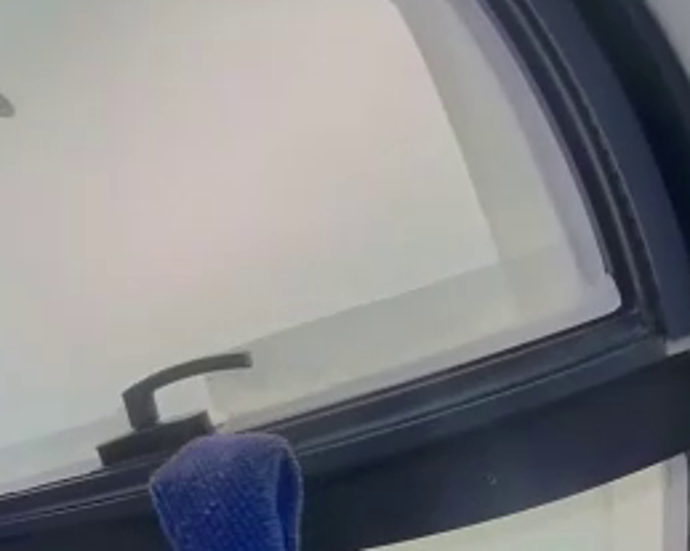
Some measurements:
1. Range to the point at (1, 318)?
about 34.6 cm
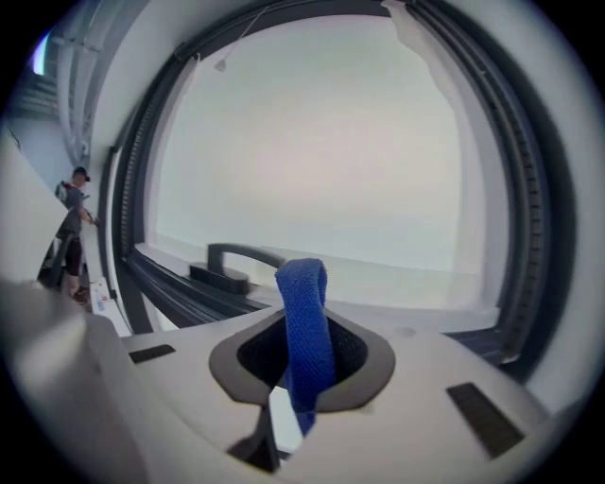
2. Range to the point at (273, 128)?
about 17.9 cm
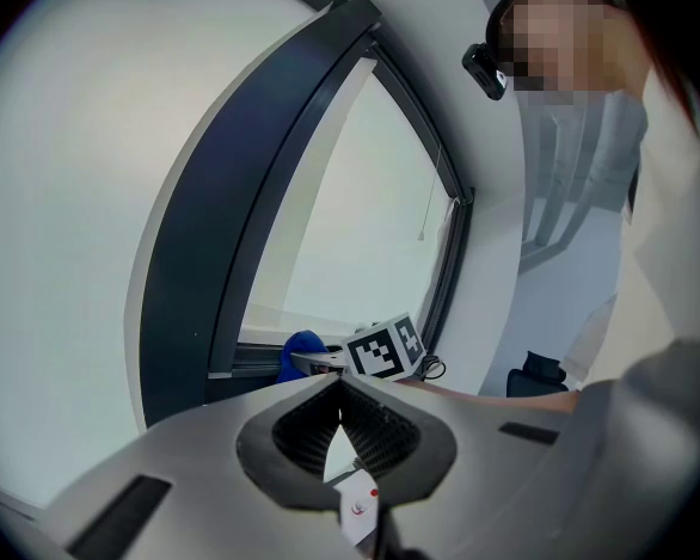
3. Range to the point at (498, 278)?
about 67.4 cm
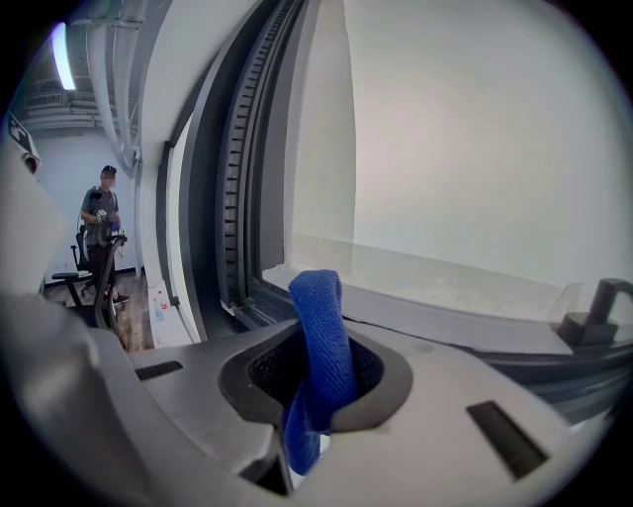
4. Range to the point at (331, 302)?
about 7.3 cm
